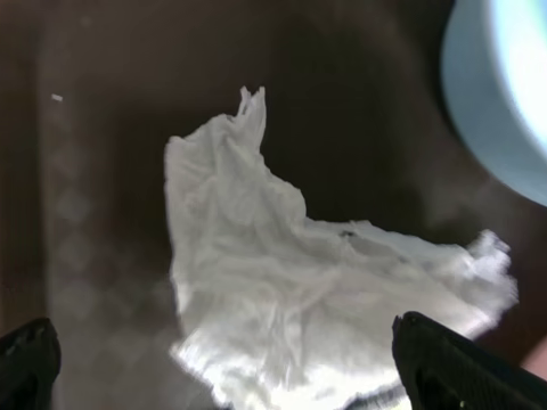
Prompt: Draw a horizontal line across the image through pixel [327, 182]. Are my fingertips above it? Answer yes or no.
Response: no

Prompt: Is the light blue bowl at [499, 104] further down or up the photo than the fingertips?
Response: up

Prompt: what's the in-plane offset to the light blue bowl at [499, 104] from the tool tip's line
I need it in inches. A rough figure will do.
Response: right: 3, up: 2

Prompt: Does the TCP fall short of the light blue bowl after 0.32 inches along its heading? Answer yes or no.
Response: yes

